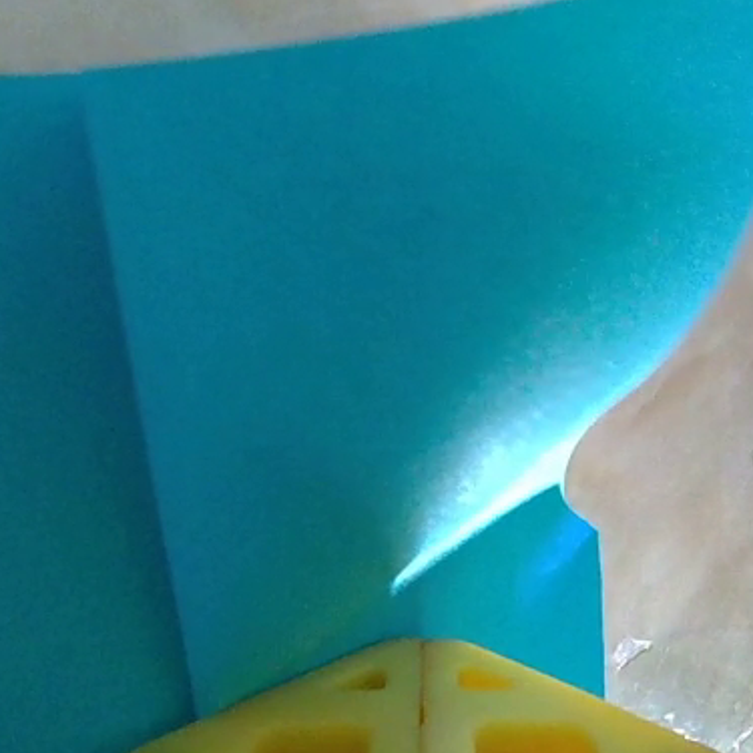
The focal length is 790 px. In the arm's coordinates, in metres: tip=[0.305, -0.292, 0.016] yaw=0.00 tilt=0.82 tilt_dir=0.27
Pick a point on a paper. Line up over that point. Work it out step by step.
Paper: at (402, 254)
Where the gripper would land: (416, 678)
Gap right in the picture ≈ -0.004 m
Gap up in the picture ≈ 0.051 m
Picture right, in the arm's axes = (cos(yaw), sin(yaw)) = (cos(0.00), sin(0.00)) = (1.000, 0.000)
Picture up, in the arm's axes = (-sin(yaw), cos(yaw)) = (0.000, 1.000)
Move = gap right × picture right + gap up × picture up = -0.004 × (1.000, 0.000) + 0.051 × (0.000, 1.000) = (-0.004, 0.051) m
Goal = tip + move = (0.305, -0.292) + (-0.004, 0.051) = (0.301, -0.241) m
Distance to move = √((-0.004)² + 0.051²) = 0.051 m
Lined up to begin with (within 0.02 m)? 0.051 ≥ 0.02, so no
